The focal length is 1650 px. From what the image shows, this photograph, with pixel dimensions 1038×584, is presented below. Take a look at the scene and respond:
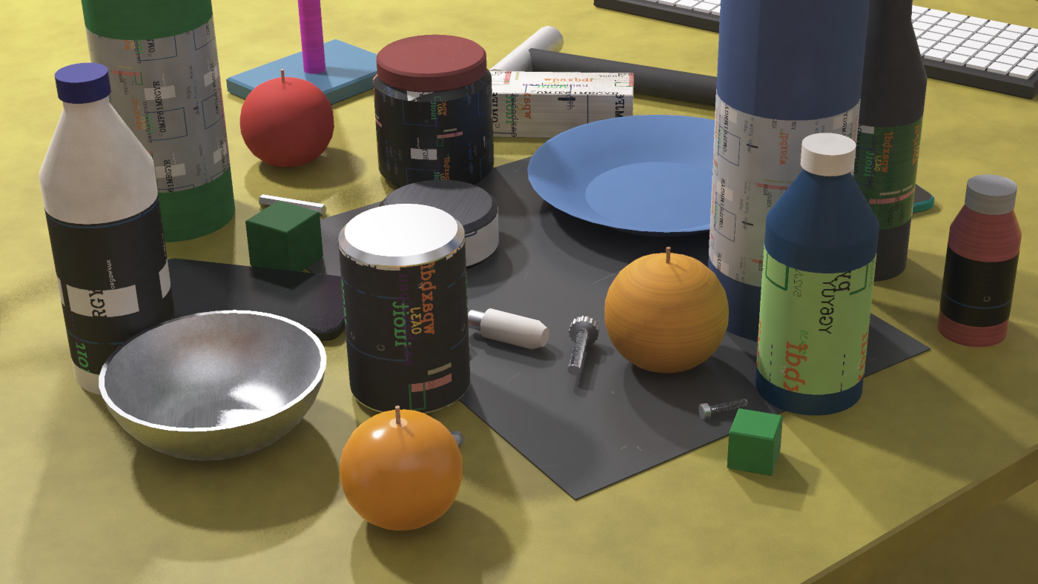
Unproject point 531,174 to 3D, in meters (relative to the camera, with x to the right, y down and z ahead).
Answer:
(0.009, -0.087, 1.219)

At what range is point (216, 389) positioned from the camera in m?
1.011

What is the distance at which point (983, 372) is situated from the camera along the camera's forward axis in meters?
1.023

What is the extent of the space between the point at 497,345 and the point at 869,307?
0.785 feet

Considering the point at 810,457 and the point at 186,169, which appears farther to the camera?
the point at 186,169

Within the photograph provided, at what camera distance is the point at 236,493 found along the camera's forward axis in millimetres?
928

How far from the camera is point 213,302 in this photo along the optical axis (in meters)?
1.096

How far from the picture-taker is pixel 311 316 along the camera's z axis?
1078 millimetres

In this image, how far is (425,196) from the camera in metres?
1.168

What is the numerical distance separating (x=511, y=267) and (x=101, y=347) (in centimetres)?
29.3

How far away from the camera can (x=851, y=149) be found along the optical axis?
3.029 ft

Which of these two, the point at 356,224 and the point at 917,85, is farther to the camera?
the point at 917,85

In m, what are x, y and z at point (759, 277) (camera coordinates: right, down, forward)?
(0.151, -0.009, 1.035)

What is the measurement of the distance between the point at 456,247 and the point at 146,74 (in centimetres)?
30.7

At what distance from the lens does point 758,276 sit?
103.5cm

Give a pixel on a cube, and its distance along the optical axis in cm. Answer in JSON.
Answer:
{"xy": [285, 237], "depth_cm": 112.3}

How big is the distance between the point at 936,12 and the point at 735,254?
0.594 m

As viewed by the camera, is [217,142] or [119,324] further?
[217,142]
